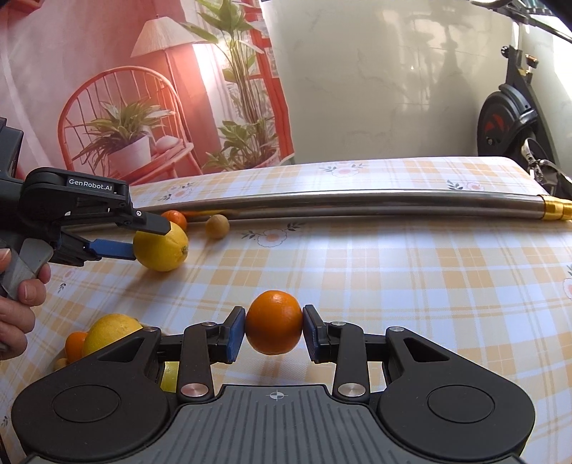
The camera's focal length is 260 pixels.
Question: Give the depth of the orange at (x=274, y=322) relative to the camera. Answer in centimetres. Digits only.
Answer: 12.6

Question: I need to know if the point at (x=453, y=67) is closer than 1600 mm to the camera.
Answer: Yep

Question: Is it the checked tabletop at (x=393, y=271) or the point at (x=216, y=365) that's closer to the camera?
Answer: point at (x=216, y=365)

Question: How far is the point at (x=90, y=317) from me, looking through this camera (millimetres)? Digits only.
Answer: 243

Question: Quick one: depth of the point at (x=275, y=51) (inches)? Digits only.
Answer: 36.4

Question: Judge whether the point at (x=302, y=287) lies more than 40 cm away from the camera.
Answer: Nope

